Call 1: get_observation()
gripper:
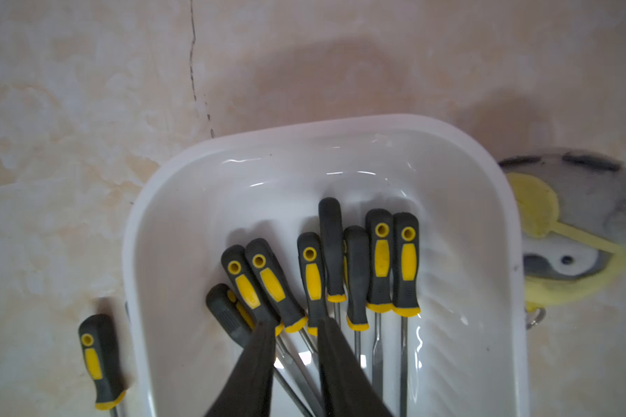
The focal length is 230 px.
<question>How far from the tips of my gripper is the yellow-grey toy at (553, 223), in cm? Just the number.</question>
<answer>13.2</answer>
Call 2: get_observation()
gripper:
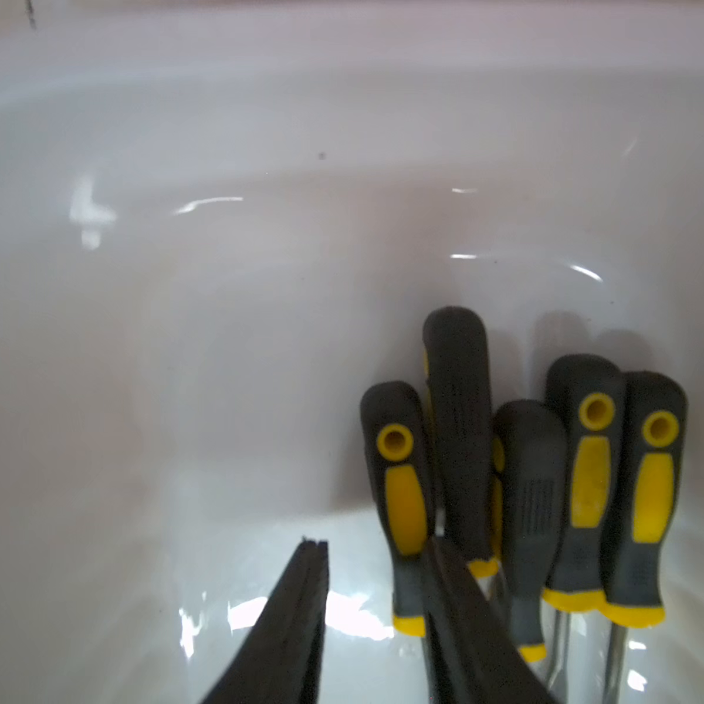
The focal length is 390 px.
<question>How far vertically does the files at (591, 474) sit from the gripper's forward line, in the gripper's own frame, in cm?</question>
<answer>up by 1.8</answer>
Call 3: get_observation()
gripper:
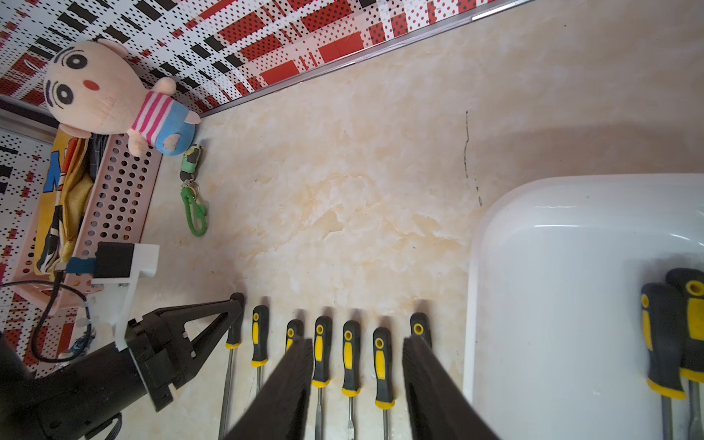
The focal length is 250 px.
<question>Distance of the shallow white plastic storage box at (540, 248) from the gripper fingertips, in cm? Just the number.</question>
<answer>18.4</answer>
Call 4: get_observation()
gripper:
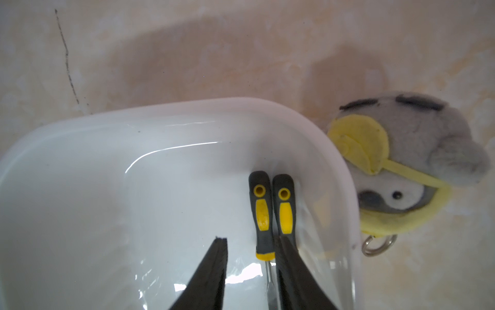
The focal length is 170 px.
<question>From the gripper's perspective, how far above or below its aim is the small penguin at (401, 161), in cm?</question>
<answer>up by 4.9</answer>
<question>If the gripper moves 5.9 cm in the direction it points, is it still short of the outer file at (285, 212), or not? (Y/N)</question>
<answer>N</answer>
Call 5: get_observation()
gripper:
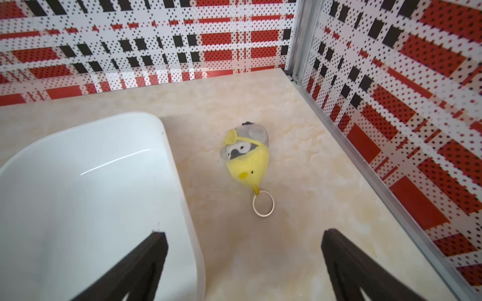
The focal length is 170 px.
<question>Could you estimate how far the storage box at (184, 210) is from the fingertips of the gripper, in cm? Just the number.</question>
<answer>7.5</answer>
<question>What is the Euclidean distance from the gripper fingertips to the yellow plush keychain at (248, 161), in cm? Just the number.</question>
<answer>11.4</answer>
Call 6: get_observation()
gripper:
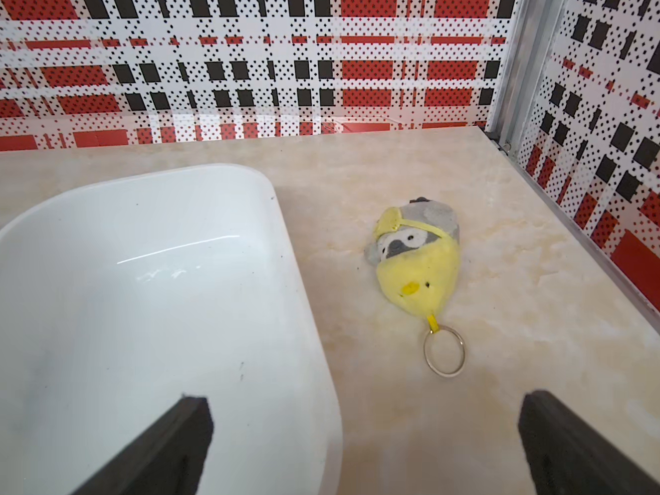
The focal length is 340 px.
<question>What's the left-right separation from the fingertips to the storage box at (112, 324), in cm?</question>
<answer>left by 17.6</answer>
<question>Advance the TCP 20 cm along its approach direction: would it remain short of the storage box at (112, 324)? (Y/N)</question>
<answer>N</answer>
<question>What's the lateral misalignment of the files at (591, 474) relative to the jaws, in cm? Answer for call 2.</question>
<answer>right by 5.4</answer>
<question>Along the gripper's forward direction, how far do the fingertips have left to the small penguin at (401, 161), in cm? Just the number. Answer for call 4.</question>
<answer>0.9</answer>
